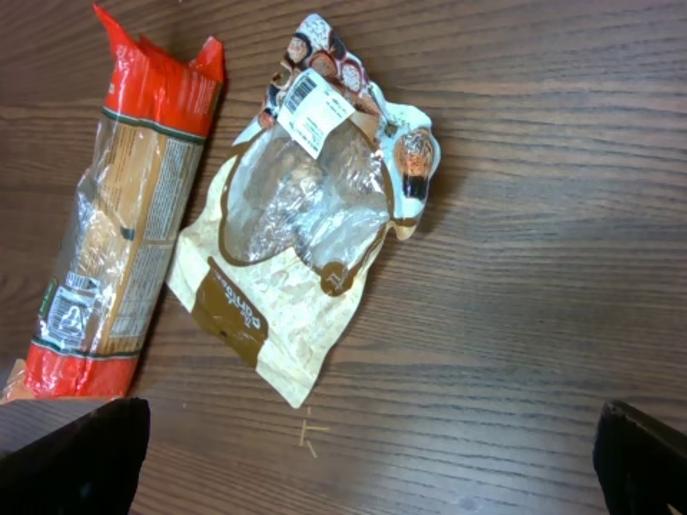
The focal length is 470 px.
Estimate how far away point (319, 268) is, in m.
0.29
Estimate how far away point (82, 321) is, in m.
0.34
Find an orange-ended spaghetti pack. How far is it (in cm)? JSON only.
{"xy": [163, 92], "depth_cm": 30.0}
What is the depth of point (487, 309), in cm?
27.9
